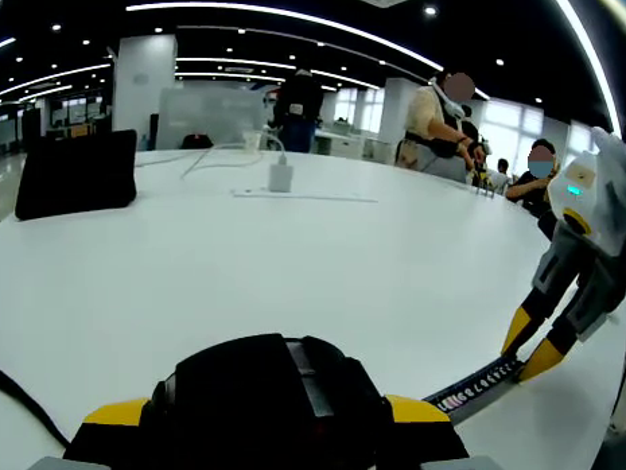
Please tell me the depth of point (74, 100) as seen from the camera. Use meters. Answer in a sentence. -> Along the camera's viewing axis, point (74, 100) is 3.64 m out.
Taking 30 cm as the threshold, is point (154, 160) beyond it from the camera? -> Yep
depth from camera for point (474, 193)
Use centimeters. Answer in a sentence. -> The camera sees point (474, 193) at a depth of 120 cm.
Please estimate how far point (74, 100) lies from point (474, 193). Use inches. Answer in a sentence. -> Going straight from point (74, 100) to point (474, 193) covers 249 in.
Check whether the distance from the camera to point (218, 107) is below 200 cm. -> Yep
